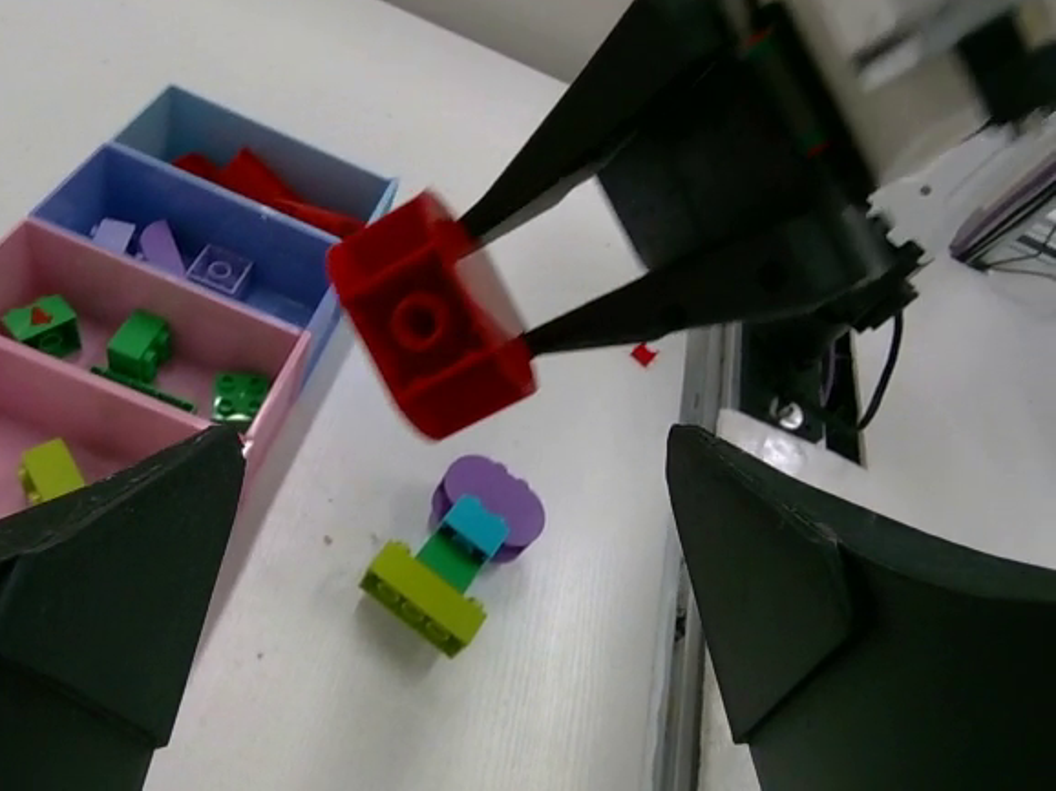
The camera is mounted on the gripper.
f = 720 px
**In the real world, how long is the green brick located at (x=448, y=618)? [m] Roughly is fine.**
About 0.06 meters.

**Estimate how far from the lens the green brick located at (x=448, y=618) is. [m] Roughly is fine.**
About 0.36 meters.

